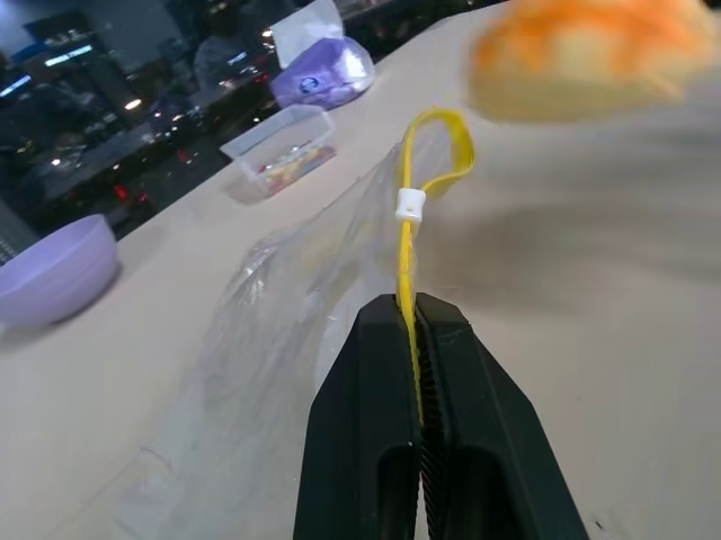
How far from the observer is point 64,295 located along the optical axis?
366 mm

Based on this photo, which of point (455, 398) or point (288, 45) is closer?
point (455, 398)

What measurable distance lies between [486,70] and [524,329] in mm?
97

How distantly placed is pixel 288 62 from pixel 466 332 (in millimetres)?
617

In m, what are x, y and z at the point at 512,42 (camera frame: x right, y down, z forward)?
(0.047, -0.071, 0.134)

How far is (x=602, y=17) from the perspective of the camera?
0.402 feet

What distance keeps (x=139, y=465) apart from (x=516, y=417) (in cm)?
19.9

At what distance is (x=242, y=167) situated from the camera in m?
0.448

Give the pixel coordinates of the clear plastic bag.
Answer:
[281, 326]

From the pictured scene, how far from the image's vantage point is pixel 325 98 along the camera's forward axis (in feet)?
1.900

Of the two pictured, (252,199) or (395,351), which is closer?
(395,351)

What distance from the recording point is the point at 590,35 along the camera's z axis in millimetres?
123

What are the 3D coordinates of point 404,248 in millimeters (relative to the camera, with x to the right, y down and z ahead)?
(10, -5, 93)

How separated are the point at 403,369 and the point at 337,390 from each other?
0.011 m

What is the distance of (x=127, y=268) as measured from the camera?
17.34 inches

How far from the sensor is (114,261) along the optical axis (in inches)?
15.74

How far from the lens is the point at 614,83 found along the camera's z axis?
12.4 centimetres

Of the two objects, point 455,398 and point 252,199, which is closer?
point 455,398
